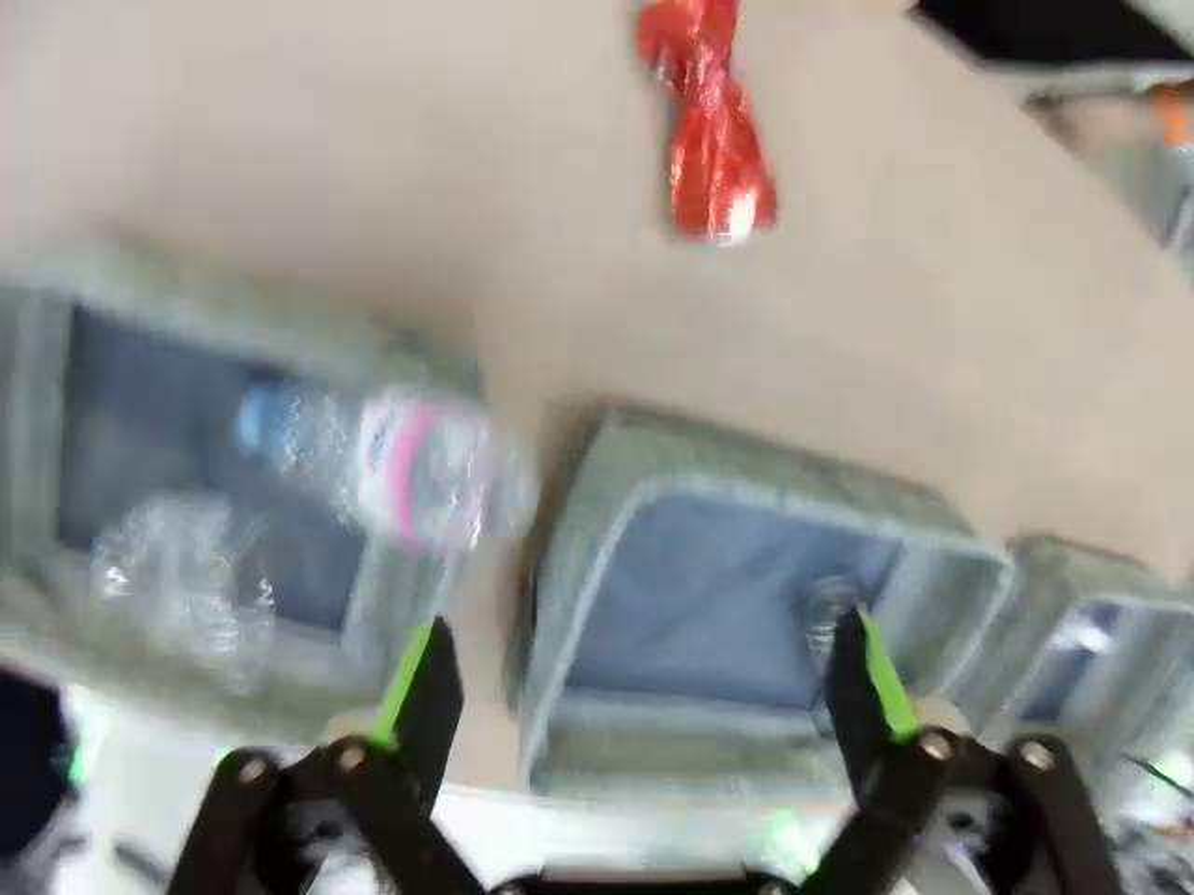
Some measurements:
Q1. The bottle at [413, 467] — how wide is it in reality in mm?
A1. 60

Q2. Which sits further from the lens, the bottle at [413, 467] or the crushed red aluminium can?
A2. crushed red aluminium can

